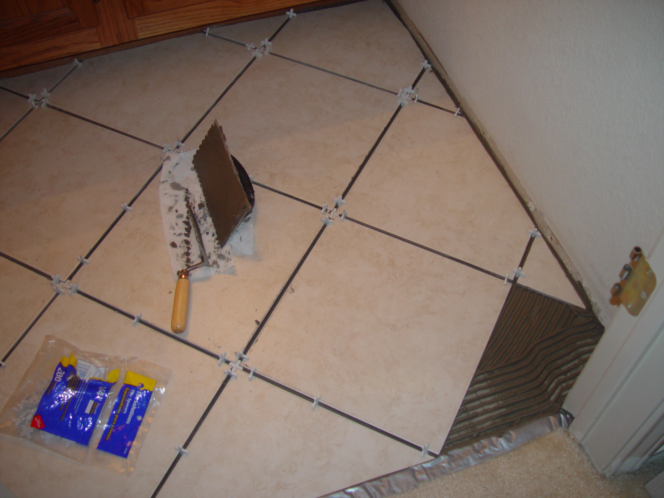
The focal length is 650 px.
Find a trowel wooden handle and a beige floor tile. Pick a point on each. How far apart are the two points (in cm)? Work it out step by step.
Trowel wooden handle: at (180, 304), depth: about 108.4 cm
Beige floor tile: at (381, 331), depth: about 110.3 cm
Difference across the image: about 34.0 cm
Depth difference = 110.3 - 108.4 = 1.9 cm
Distance = sqrt(difference across the image^2 + depth difference^2) = sqrt(34.0^2 + 1.9^2) = 34.1 cm
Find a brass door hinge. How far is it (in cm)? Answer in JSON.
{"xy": [634, 283], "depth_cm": 80.6}
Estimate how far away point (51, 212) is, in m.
1.202
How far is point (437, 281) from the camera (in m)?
1.148
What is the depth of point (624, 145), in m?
0.962
